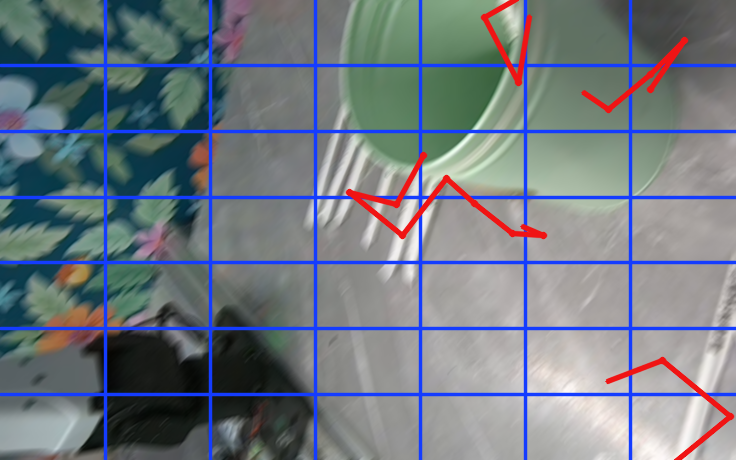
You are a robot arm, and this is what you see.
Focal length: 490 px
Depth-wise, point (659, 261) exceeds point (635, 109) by 4 centimeters.
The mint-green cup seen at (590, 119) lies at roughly 20 centimeters from the camera.
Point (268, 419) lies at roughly 55 centimeters from the camera.
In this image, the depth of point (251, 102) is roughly 66 centimeters.
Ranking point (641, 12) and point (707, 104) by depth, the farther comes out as point (641, 12).
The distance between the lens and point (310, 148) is 55 centimeters.
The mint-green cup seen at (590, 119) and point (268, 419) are 46 centimeters apart.
